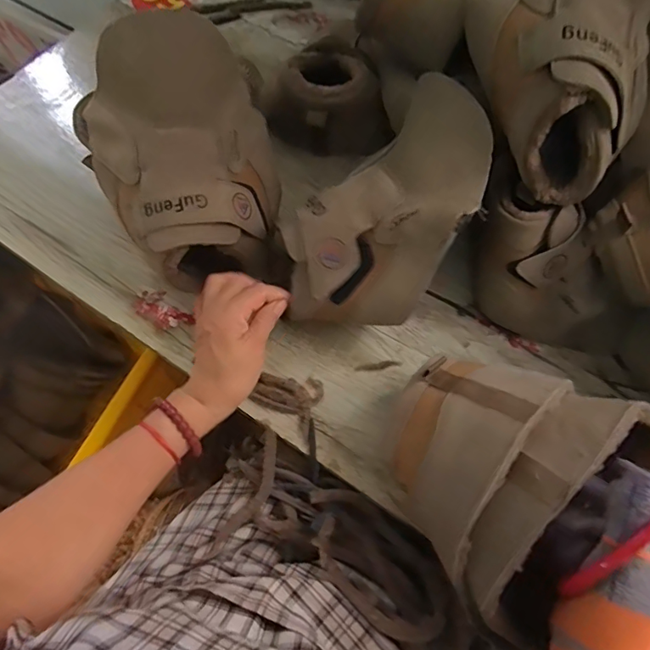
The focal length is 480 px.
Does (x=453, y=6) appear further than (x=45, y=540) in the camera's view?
Yes

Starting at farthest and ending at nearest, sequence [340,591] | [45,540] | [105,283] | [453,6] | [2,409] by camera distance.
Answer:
[2,409], [105,283], [453,6], [340,591], [45,540]

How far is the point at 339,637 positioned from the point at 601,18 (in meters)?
0.53

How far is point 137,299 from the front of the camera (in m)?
0.52

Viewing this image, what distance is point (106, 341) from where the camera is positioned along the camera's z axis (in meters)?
0.93

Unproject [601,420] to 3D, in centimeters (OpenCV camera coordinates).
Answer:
(19.4, 6.7, 34.1)

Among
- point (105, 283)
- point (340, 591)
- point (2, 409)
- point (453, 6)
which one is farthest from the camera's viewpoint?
point (2, 409)

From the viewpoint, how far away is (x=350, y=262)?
1.366ft

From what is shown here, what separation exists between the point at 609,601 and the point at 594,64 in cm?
36.5

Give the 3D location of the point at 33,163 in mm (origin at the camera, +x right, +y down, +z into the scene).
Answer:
(-364, -202, 605)

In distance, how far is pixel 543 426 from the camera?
34.8 centimetres

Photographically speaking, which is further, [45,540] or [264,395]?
[264,395]

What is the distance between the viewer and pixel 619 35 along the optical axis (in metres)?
0.41

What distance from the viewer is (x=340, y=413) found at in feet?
1.53

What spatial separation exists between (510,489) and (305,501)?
18.4 centimetres

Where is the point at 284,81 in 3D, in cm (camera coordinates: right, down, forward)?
(-4.3, -26.2, 52.0)

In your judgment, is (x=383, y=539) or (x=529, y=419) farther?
(x=383, y=539)

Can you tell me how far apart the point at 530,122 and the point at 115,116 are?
0.36 meters

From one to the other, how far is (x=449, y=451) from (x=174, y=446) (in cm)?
21.1

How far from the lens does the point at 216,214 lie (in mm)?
447

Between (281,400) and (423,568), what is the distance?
191mm

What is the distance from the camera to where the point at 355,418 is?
18.37 inches

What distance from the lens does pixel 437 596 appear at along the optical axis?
403mm
